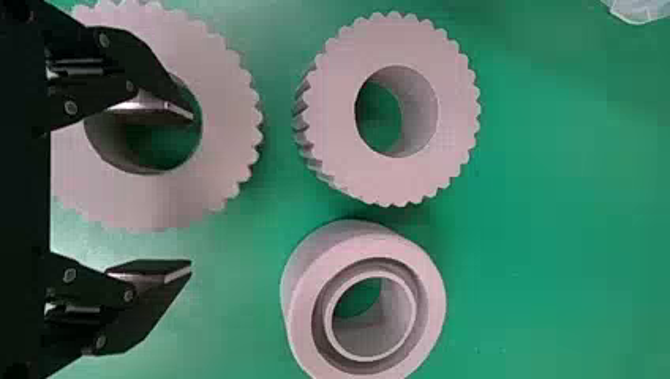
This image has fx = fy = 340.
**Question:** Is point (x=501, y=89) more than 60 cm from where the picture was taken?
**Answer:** No

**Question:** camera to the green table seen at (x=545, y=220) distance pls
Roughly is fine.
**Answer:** 28 cm

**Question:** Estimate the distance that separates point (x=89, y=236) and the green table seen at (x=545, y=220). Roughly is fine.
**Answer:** 33 cm

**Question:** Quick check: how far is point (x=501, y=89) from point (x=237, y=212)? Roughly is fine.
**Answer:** 21 cm

